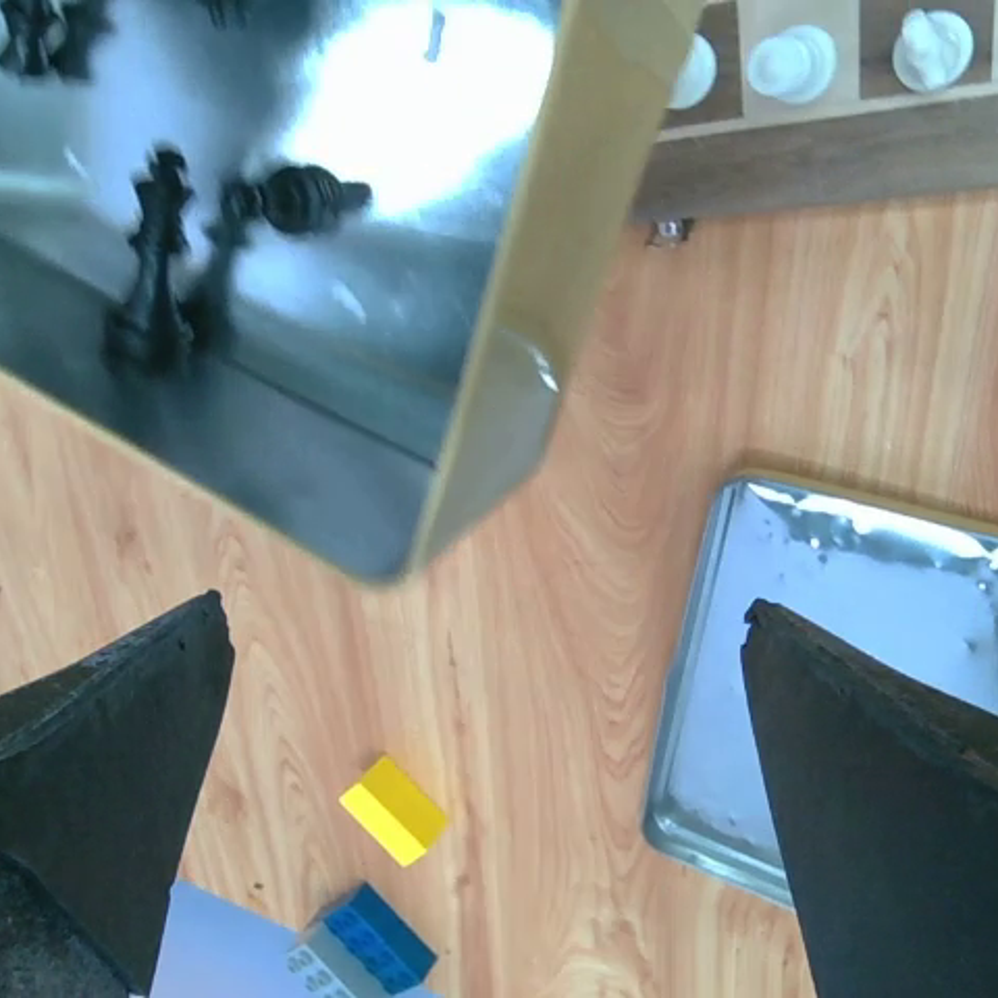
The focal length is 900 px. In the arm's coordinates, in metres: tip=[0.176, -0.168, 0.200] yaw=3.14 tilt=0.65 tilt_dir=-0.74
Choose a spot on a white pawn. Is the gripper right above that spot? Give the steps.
White pawn: at (934, 50)
Spot straight below the gripper: (766, 337)
Error right in the picture ≈ 0.036 m
Error up in the picture ≈ 0.086 m
Picture right, in the arm's axes = (cos(yaw), sin(yaw)) = (cos(3.14), sin(3.14)) = (-1.000, 0.002)
Picture up, in the arm's axes = (-sin(yaw), cos(yaw)) = (-0.002, -1.000)
Move = error right × picture right + error up × picture up = 0.036 × (-1.000, 0.002) + 0.086 × (-0.002, -1.000) = (-0.036, -0.086) m
New position = tip + move = (0.176, -0.168) + (-0.036, -0.086) = (0.140, -0.254) m
Length of the move = √((-0.036)² + (-0.086)²) = 0.093 m
Lined up (within 0.02 m)? 0.093 ≥ 0.02, so no
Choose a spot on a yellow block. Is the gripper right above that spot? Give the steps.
Yellow block: at (383, 801)
Spot straight below the gripper: (766, 337)
Error right in the picture ≈ -0.152 m
Error up in the picture ≈ -0.263 m
Picture right, in the arm's axes = (cos(yaw), sin(yaw)) = (cos(3.14), sin(3.14)) = (-1.000, 0.002)
Picture up, in the arm's axes = (-sin(yaw), cos(yaw)) = (-0.002, -1.000)
Move = error right × picture right + error up × picture up = -0.152 × (-1.000, 0.002) + (-0.263) × (-0.002, -1.000) = (0.153, 0.263) m
New position = tip + move = (0.176, -0.168) + (0.153, 0.263) = (0.329, 0.095) m
Length of the move = √(0.153² + 0.263²) = 0.304 m
Lined up (within 0.02 m)? 0.304 ≥ 0.02, so no
